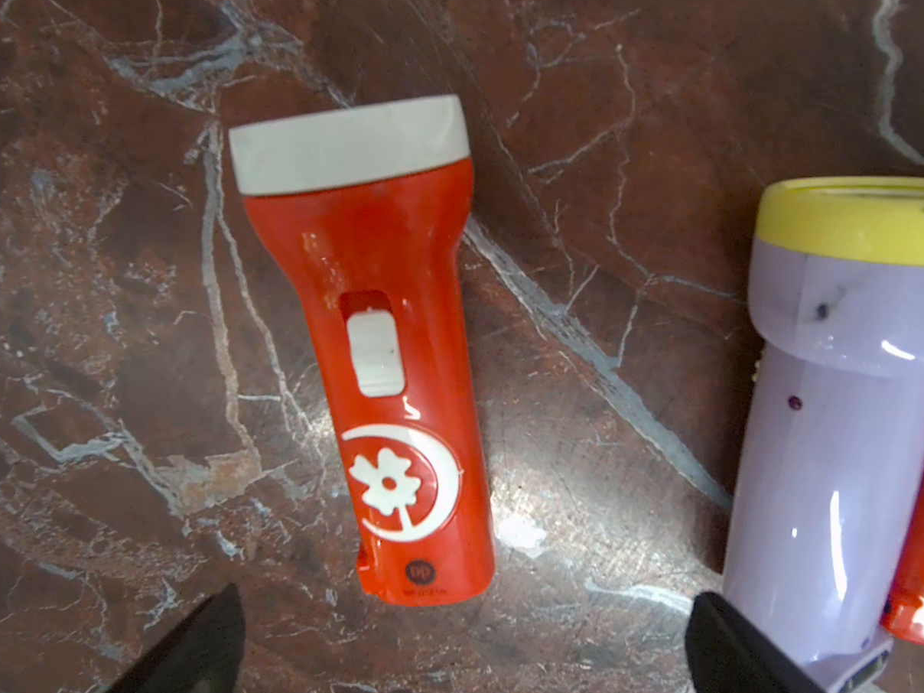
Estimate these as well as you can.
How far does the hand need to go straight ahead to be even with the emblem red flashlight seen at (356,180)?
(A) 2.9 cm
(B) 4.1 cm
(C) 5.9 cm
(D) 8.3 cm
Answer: A
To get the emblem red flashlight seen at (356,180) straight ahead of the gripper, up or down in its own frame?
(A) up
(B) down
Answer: A
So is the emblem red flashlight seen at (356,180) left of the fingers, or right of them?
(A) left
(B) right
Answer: A
